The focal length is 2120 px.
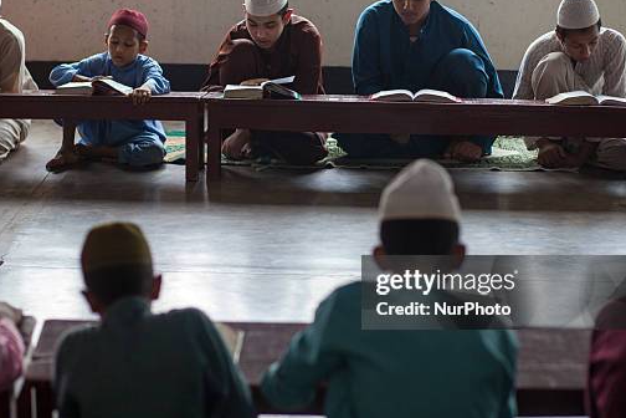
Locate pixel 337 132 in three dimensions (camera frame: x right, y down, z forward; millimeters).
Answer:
(123, -389, 10783)

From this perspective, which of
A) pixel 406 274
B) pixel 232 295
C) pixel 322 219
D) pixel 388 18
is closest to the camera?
pixel 406 274

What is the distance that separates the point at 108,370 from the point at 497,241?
511 centimetres

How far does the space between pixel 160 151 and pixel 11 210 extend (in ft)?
6.26

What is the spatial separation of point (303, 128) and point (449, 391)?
22.5ft

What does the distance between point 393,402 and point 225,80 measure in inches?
306

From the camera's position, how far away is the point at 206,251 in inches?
334

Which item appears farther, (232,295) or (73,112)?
(73,112)

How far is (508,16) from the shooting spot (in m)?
16.0

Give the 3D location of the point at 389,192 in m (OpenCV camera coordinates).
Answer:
(0.14, -0.03, 3.91)

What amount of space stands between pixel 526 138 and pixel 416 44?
3.46 ft

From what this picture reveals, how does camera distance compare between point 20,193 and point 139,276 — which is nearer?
point 139,276

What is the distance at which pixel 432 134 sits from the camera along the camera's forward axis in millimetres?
11452

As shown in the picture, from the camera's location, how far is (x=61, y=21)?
16.2 metres

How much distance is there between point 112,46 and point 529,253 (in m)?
3.47

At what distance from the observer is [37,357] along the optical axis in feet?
14.6

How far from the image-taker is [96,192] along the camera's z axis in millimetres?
10334

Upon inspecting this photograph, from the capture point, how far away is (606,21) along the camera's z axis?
52.6 ft

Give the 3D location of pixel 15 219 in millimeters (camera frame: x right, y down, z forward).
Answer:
(-1318, 47, 9372)

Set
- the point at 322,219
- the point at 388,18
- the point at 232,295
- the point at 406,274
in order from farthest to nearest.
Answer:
the point at 388,18
the point at 322,219
the point at 232,295
the point at 406,274

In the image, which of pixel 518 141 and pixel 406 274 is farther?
pixel 518 141

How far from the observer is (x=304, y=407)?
4.32m

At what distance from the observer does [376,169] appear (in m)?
11.5
